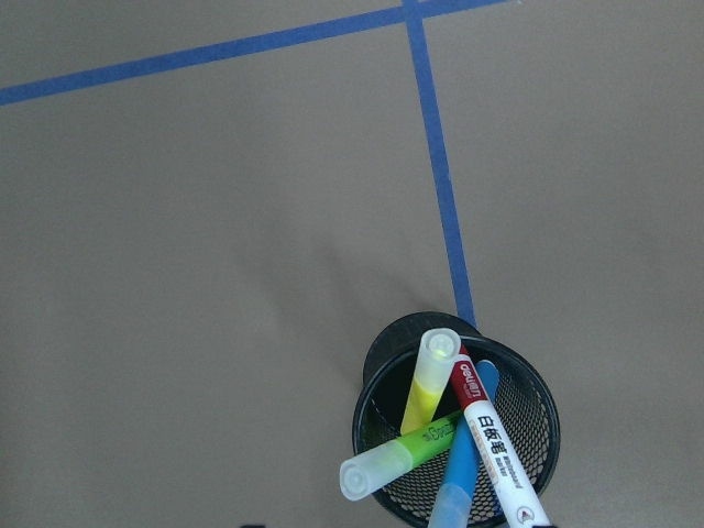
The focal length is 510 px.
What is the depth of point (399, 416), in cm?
30.9
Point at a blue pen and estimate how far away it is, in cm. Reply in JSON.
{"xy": [453, 501], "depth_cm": 21.6}
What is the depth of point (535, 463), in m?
0.23
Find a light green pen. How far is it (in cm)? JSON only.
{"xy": [367, 472], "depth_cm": 20.0}
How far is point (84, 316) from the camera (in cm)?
32.0
